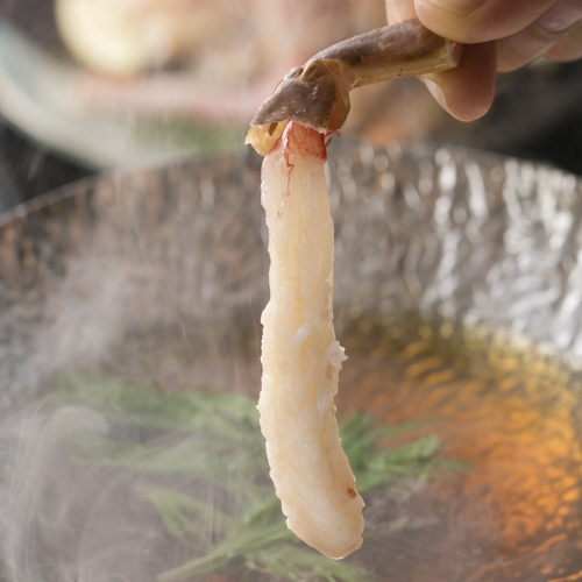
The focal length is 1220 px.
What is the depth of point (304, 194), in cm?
25.5
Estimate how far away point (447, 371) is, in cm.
37.2
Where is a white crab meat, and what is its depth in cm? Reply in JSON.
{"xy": [304, 349], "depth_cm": 25.8}
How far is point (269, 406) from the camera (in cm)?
26.3
